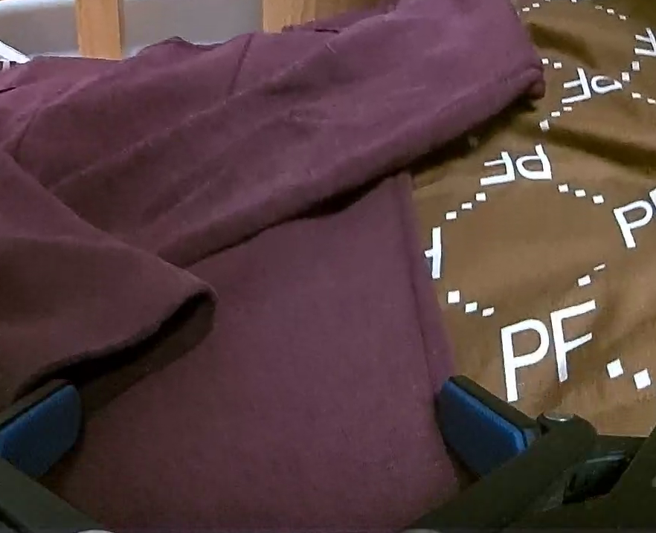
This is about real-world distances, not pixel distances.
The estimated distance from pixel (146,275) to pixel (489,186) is 6 in.
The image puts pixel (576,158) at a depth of 9 in.
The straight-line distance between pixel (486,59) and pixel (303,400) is 7 in.
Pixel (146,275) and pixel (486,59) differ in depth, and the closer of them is pixel (146,275).
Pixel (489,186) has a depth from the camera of 9 in.
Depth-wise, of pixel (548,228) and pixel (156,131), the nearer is pixel (548,228).
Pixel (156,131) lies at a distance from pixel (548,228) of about 8 in.
